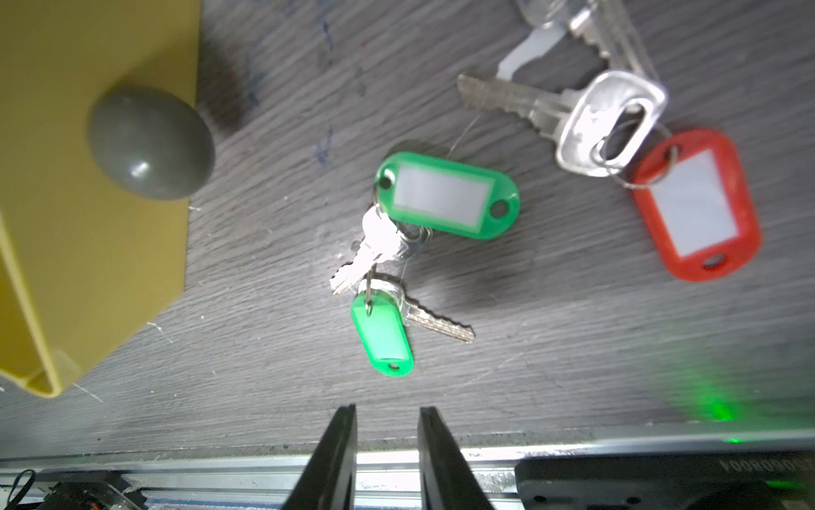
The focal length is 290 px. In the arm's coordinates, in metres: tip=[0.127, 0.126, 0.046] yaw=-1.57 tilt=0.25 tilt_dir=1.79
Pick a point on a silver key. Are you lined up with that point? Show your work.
Silver key: pixel (414, 314)
Spot straight below the gripper: (417, 331)
Gap right in the image ≈ -0.001 m
Gap up in the image ≈ 0.010 m
Image right, in the arm's axes = (cos(yaw), sin(yaw)) = (cos(-1.57), sin(-1.57)) = (0.001, -1.000)
Image up, in the arm's axes = (-sin(yaw), cos(yaw)) = (1.000, 0.001)
Move = gap right × image right + gap up × image up = -0.001 × (0.001, -1.000) + 0.010 × (1.000, 0.001) = (0.010, 0.001) m
Target = tip + move = (0.127, 0.126) + (0.010, 0.001) = (0.137, 0.127) m
Length of the move = √(0.010² + 0.001²) = 0.010 m
Lined up (within 0.02 m)? 0.010 < 0.02, so yes
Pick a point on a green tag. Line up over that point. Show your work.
Green tag: pixel (437, 194)
Spot straight below the gripper: (417, 331)
Gap right in the image ≈ 0.005 m
Gap up in the image ≈ 0.061 m
Image right, in the arm's axes = (cos(yaw), sin(yaw)) = (cos(-1.57), sin(-1.57)) = (0.001, -1.000)
Image up, in the arm's axes = (-sin(yaw), cos(yaw)) = (1.000, 0.001)
Move = gap right × image right + gap up × image up = 0.005 × (0.001, -1.000) + 0.061 × (1.000, 0.001) = (0.061, -0.005) m
Target = tip + move = (0.127, 0.126) + (0.061, -0.005) = (0.188, 0.121) m
Length of the move = √(0.061² + (-0.005)²) = 0.061 m
Already lined up (within 0.02 m)? 0.061 ≥ 0.02, so no
